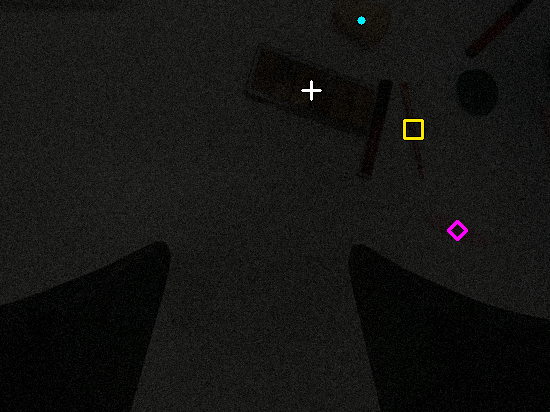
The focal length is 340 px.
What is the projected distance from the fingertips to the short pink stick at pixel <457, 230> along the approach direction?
13.1 cm.
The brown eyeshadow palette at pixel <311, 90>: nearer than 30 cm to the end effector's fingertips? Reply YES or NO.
YES.
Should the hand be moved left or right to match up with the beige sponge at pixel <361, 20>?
Right.
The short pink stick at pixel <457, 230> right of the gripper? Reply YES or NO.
YES.
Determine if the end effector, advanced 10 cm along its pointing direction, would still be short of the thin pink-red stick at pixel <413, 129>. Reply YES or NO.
YES.
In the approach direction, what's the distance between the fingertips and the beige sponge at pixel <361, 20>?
25.8 cm.
